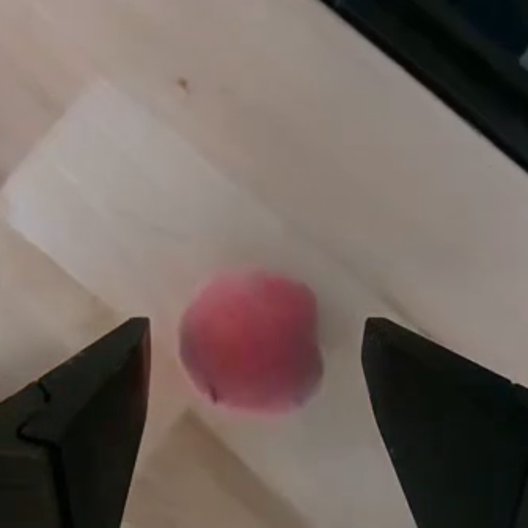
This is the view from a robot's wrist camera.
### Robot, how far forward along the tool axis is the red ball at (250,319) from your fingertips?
1.4 centimetres

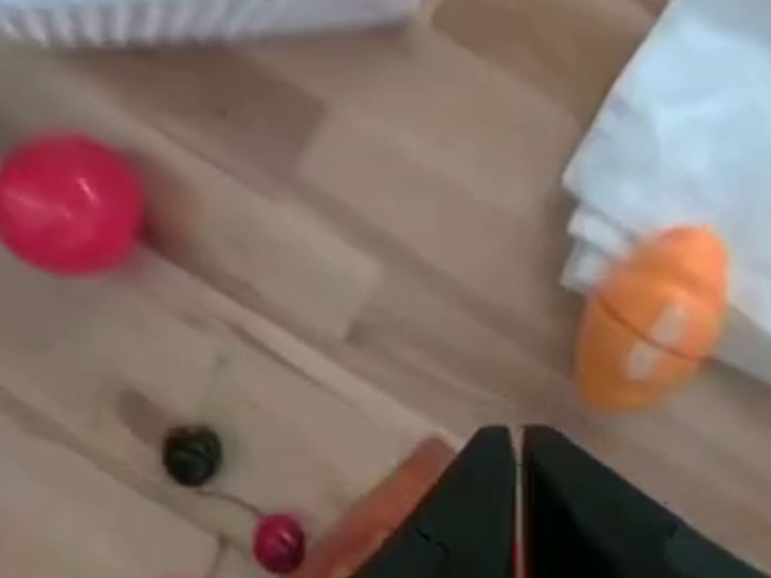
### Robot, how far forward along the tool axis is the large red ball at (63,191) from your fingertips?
18.4 centimetres

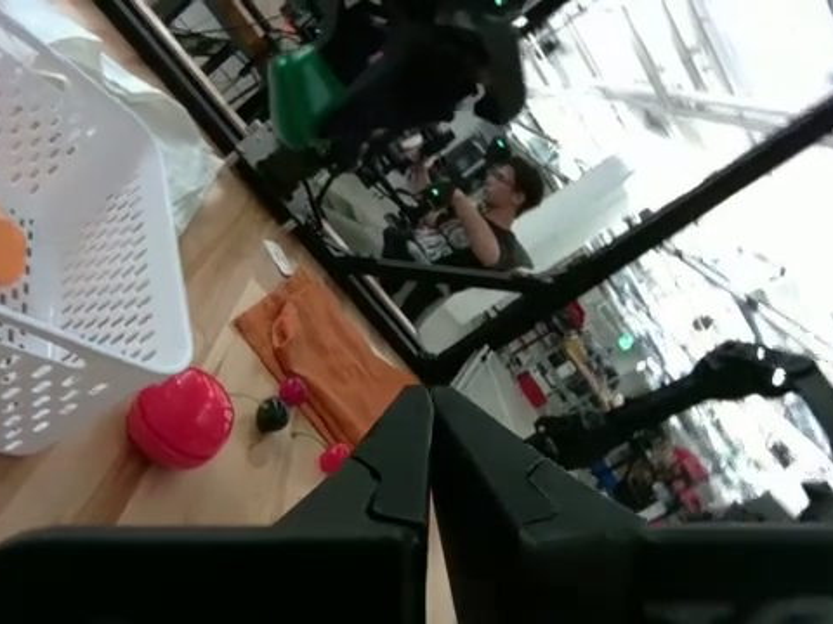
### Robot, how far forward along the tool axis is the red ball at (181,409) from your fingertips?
16.3 centimetres

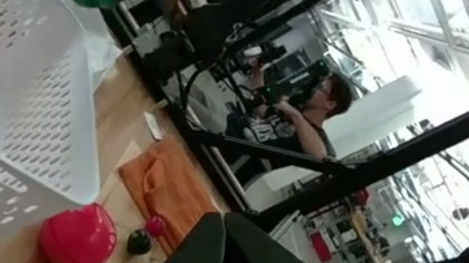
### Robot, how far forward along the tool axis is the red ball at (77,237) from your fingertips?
16.2 centimetres

